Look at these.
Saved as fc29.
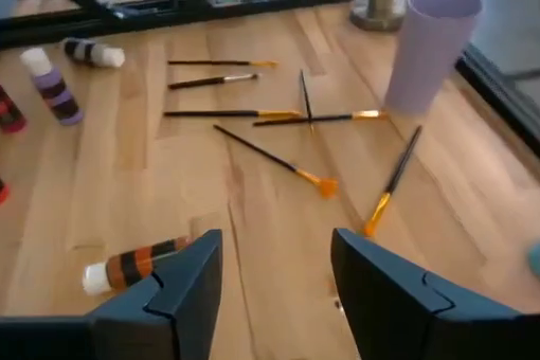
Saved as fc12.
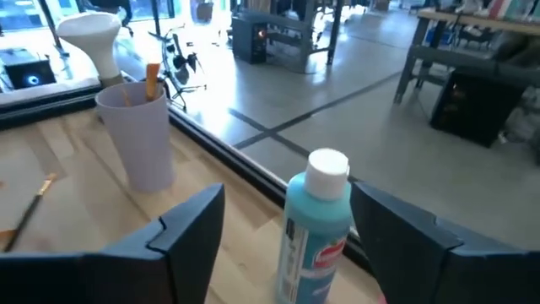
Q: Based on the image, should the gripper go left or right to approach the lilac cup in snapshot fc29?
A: right
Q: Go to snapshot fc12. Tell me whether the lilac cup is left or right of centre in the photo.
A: left
